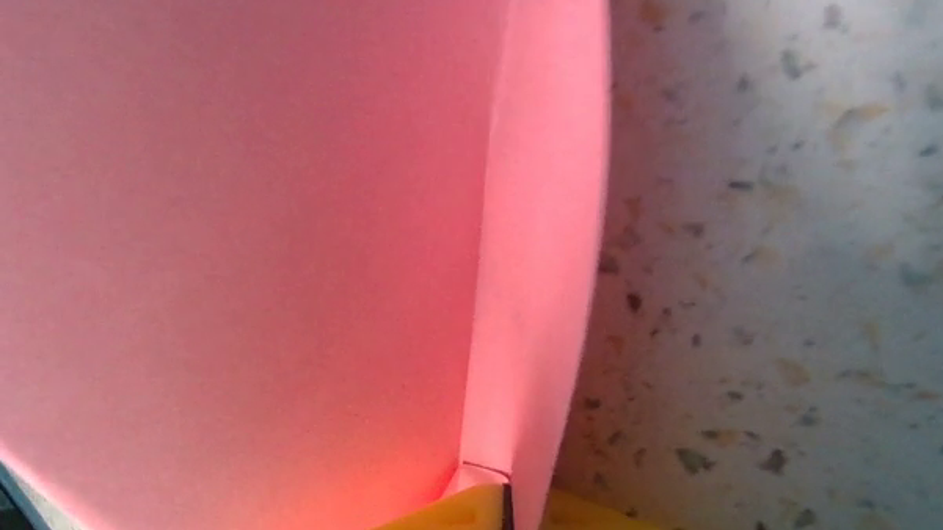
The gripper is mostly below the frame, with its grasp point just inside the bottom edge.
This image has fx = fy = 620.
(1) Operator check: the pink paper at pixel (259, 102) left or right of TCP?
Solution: left
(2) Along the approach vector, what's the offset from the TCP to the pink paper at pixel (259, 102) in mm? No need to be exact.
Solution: 12 millimeters
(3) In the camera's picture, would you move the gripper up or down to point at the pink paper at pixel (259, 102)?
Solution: up
